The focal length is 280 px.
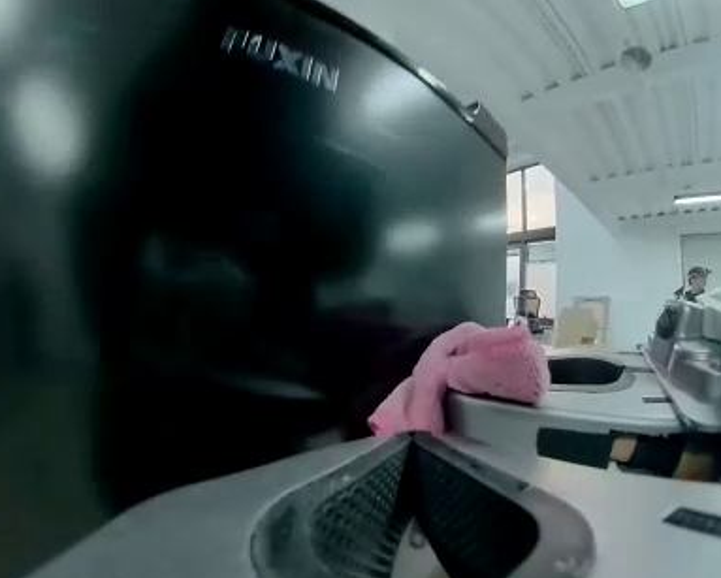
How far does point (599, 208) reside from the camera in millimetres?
3350

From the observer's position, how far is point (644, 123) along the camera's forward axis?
1.67 metres

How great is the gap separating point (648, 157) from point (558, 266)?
117.84 inches

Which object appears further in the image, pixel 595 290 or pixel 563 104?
pixel 595 290

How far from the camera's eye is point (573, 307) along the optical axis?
13.857 feet

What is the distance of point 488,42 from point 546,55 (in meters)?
0.46

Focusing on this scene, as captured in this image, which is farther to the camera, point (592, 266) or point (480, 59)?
point (592, 266)

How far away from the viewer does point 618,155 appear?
7.463 ft

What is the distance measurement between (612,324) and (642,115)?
3.67 meters

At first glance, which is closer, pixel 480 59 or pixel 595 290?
pixel 480 59

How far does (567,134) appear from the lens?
2.26m

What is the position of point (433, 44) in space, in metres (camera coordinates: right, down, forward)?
(0.417, -1.604, 1.474)

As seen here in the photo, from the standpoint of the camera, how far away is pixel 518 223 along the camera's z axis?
5.84 meters

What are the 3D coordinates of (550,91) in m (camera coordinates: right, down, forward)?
(1.537, -1.708, 1.782)

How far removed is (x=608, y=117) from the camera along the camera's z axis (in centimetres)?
182.2

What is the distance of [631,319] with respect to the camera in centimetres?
351.5

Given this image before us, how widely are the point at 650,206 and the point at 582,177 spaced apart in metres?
1.77

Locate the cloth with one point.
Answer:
[471, 371]
